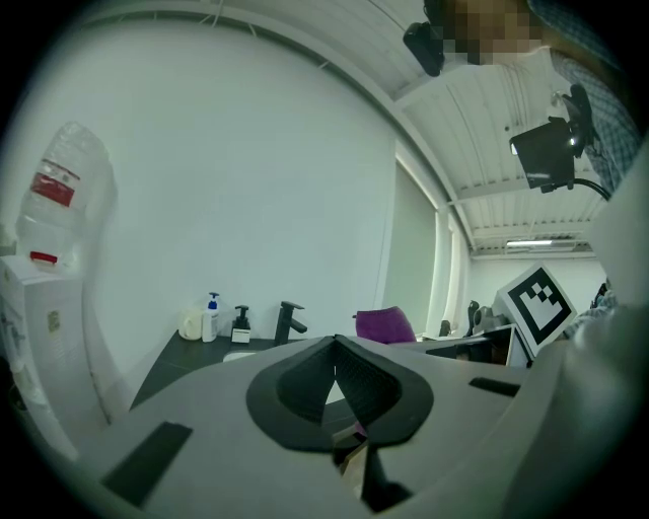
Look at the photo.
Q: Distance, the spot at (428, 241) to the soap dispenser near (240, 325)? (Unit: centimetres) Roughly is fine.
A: about 248 cm
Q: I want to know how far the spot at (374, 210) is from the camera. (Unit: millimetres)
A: about 1043 mm
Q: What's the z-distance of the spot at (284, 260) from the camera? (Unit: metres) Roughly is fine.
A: about 0.68 m
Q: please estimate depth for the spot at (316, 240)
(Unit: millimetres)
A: about 777 mm
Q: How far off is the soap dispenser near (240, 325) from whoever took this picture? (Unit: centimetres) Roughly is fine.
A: about 52 cm
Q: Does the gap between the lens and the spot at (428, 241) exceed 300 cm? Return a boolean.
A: false
